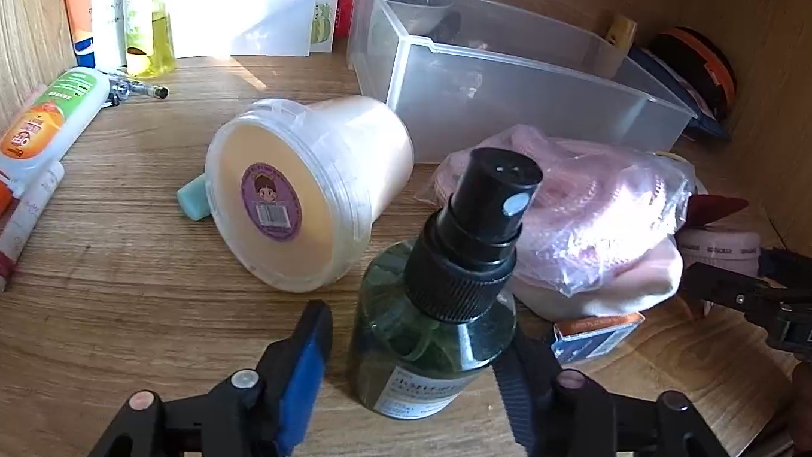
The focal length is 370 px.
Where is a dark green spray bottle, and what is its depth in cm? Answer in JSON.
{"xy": [434, 310], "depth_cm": 7.9}
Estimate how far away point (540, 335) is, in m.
0.148
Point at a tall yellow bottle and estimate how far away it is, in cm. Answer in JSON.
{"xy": [148, 35], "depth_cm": 20.6}
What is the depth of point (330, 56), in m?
0.303
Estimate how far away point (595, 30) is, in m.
0.444
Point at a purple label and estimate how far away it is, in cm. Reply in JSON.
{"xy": [271, 202], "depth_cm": 11.6}
